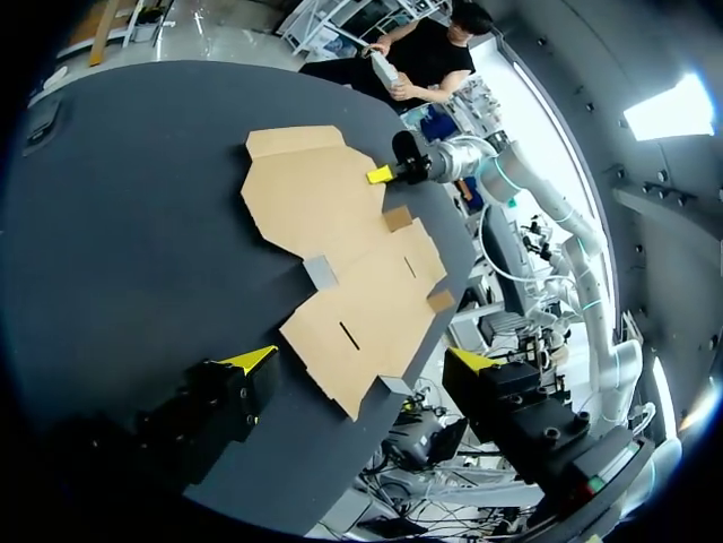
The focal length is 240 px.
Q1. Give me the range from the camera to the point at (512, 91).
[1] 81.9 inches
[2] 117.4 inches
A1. [2]

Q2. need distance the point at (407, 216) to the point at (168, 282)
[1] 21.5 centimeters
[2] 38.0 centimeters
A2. [2]

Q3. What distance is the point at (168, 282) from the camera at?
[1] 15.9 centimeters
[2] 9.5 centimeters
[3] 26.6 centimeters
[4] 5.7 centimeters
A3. [1]

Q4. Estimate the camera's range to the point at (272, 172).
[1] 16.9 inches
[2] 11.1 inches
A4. [2]

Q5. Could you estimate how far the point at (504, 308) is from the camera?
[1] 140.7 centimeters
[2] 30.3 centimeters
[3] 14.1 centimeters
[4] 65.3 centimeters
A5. [1]

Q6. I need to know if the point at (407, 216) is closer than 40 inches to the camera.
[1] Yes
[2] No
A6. [1]

